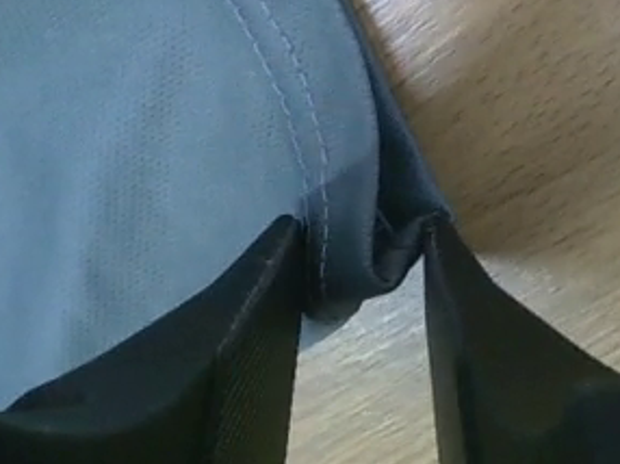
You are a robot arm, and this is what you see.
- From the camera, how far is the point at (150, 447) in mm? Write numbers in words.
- sixty-five millimetres
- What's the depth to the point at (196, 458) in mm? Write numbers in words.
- seventy-eight millimetres
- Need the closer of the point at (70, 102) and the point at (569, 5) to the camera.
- the point at (569, 5)
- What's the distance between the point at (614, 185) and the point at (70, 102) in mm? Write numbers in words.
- ninety-eight millimetres
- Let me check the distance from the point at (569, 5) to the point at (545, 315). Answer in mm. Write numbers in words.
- fifty-seven millimetres
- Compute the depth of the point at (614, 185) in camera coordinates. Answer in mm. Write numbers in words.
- one hundred thirty-six millimetres
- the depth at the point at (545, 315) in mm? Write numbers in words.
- one hundred fifty-two millimetres
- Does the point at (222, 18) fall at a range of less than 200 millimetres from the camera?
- yes
